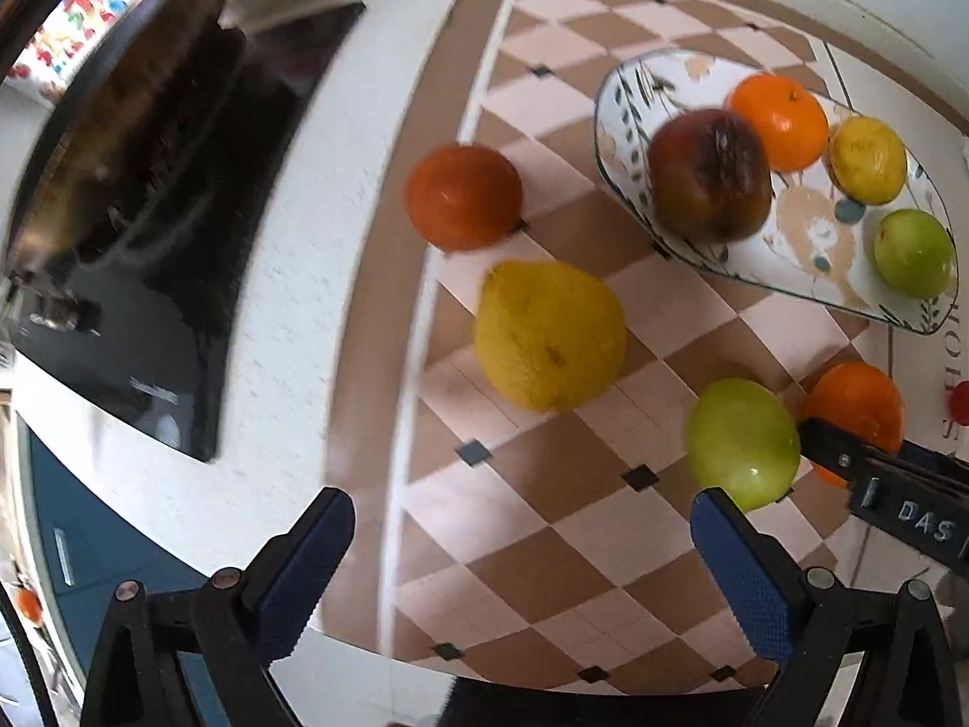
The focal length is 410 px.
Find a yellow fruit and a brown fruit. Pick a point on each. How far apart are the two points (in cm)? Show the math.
Yellow fruit: at (549, 322), depth ≈ 14.1 cm
Brown fruit: at (712, 192), depth ≈ 14.0 cm
Difference in the image plane ≈ 8.6 cm
Depth difference = 14.1 - 14.0 = 0.1 cm
Straight-line distance = √(difference in the image plane² + depth difference²) = √(8.6² + 0.1²) = 8.6 cm
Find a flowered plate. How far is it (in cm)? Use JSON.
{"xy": [816, 237], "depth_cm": 18.4}
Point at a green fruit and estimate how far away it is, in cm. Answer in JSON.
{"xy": [742, 434], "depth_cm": 14.4}
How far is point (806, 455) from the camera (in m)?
0.154
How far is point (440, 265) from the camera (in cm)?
20.7
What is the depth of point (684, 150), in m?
0.140
